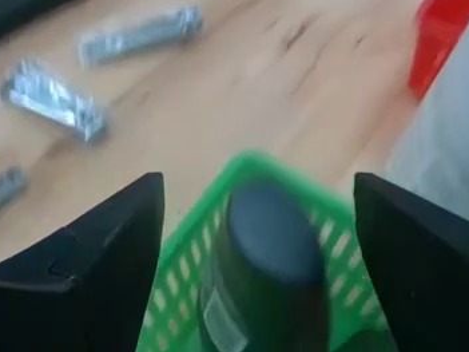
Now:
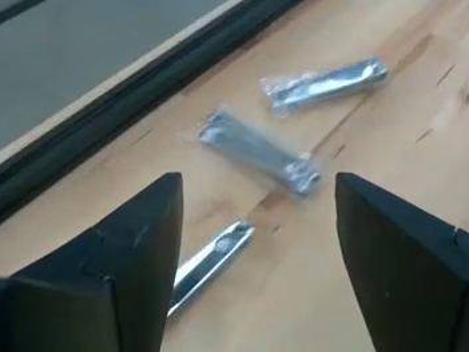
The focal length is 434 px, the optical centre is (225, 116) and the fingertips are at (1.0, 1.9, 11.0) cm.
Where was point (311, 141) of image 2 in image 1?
[116, 90]
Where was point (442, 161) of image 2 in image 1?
[247, 103]
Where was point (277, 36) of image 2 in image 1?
out of view
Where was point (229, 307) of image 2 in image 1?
out of view
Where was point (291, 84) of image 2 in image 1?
[106, 36]
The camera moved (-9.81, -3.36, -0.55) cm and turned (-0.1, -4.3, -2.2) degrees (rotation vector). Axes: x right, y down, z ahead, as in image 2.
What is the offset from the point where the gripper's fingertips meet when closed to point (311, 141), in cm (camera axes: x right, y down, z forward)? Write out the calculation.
In image 1: (116, 90)
Lens distortion: small
Corrected for the turn = (116, 90) rotated by (0.1, 4.3, 2.2) degrees = (151, 86)
Shift in x = 151 − 311 = -160 px
Pixels from centre = 151 − 225 = -74 px
Depth = (focal length × move right − pixels from centre × move ahead) / shift = (434 × (-9.81) − (-74) × (-0.55)) / (-160) = (-4257.54 − 40.7) / (-160) = -4298.24 / (-160) = 26.9 cm
Right of the camera = (x − centre x) × depth / focal length = (311 − 225) × 26.9 / 434 = 5.3 cm
Down from the camera = (y − centre y) × depth / focal length = (141 − 116) × 26.9 / 434 = 1.5 cm
Offset = (right, down, depth) − fingertips = (5.3, 1.5, 26.9) − (1.0, 1.9, 11.0) = (4.3, -0.4, 15.9) cm
Would the fingertips close on that exact spot? no
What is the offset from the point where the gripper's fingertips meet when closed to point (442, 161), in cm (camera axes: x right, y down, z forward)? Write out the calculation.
In image 1: (247, 103)
Lens distortion: small
Corrected for the turn = (247, 103) rotated by (0.1, 4.3, 2.2) degrees = (280, 104)
Shift in x = 280 − 442 = -162 px
Pixels from centre = 280 − 225 = 55 px
Depth = (focal length × move right − pixels from centre × move ahead) / shift = (434 × (-9.81) − 55 × (-0.55)) / (-162) = (-4257.54 − (-30.25)) / (-162) = -4227.29 / (-162) = 26.1 cm
Right of the camera = (x − centre x) × depth / focal length = (442 − 225) × 26.1 / 434 = 13.1 cm
Down from the camera = (y − centre y) × depth / focal length = (161 − 116) × 26.1 / 434 = 2.7 cm
Offset = (right, down, depth) − fingertips = (13.1, 2.7, 26.1) − (1.0, 1.9, 11.0) = (12.1, 0.8, 15.1) cm
Would the fingertips close on that exact spot? no
